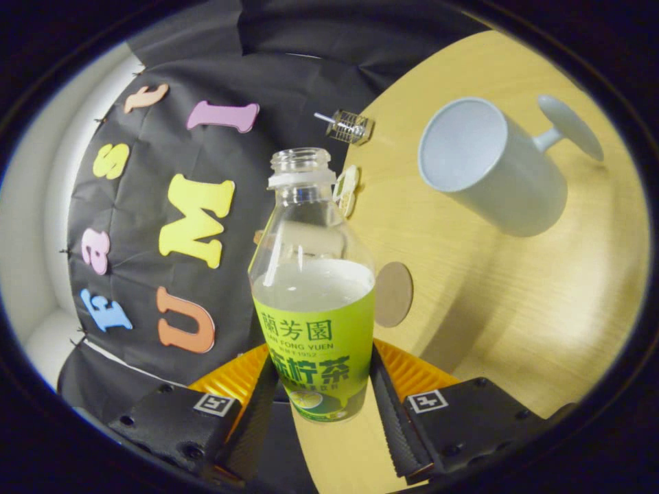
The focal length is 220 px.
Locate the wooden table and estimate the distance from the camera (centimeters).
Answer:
[497, 309], 14.2 centimeters

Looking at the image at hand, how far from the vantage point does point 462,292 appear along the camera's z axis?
190 millimetres

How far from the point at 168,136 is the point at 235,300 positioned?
2.668 feet

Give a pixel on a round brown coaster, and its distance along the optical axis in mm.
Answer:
[392, 293], 310 mm

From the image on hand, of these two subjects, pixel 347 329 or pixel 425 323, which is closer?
pixel 347 329

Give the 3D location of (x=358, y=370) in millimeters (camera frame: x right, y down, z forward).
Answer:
(17, 79, 105)

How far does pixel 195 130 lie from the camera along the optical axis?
0.613 m

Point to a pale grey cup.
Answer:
[490,165]

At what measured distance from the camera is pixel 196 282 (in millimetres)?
710

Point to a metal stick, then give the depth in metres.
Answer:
(349, 125), 0.482 metres

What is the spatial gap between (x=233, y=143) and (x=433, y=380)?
2.801ft

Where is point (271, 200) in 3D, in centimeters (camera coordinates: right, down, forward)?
(-19.2, -17.8, 70.6)

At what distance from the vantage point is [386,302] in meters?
0.319

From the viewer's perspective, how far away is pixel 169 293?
0.698 meters

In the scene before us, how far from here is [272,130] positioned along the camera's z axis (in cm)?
66.5

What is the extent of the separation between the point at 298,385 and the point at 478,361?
0.157m

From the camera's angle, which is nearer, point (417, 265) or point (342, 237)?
point (342, 237)

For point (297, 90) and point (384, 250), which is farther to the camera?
point (297, 90)

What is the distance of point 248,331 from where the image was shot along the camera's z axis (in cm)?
75.6

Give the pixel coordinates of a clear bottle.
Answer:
(313, 295)

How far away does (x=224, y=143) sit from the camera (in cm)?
64.5

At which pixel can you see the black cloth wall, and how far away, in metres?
[167, 205], 0.654 metres

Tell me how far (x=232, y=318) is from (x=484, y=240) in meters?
0.832
